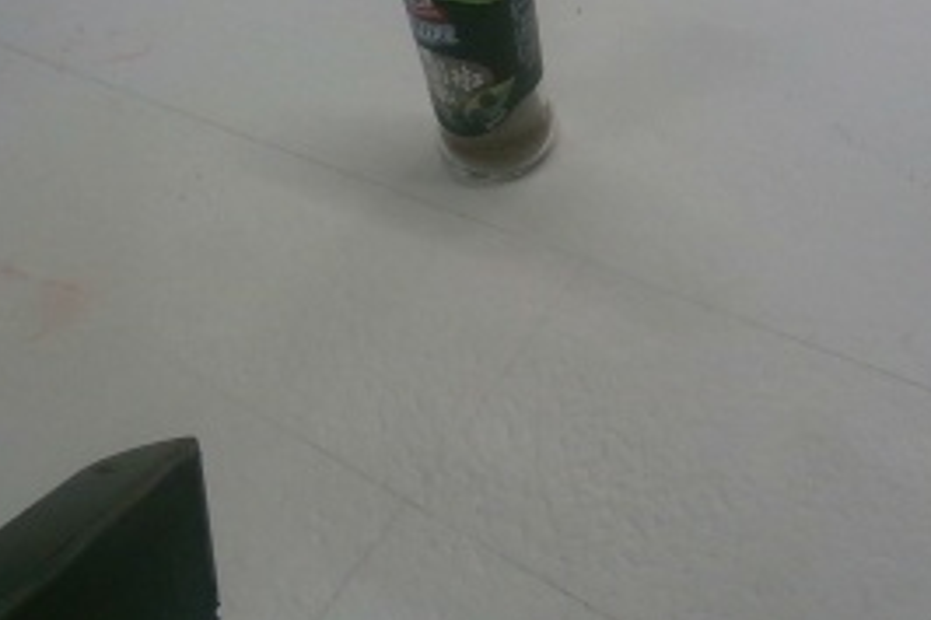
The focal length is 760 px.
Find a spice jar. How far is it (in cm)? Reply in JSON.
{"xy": [498, 33], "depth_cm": 21.4}
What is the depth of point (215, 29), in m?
0.335
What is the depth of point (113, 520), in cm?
7.1
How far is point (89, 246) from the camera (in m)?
0.271
